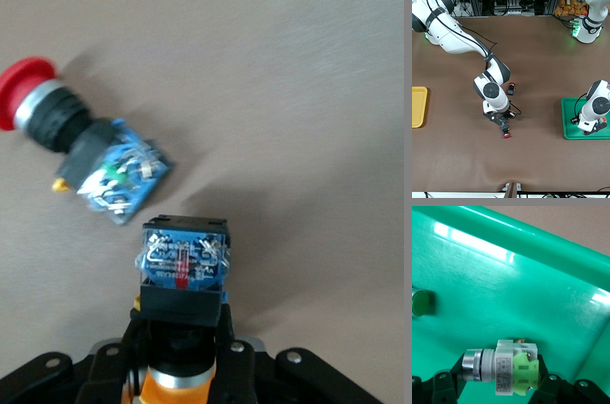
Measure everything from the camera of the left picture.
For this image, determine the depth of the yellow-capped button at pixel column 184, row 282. Roughly 0.12 m from the viewpoint.
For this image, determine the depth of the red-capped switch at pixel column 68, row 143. Roughly 0.14 m from the viewpoint.
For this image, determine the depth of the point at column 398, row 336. Roughly 0.17 m from the viewpoint.
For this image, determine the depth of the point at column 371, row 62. Roughly 0.15 m from the viewpoint.
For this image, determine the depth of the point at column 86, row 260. Roughly 0.18 m from the viewpoint.
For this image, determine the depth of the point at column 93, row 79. Roughly 0.16 m from the viewpoint.
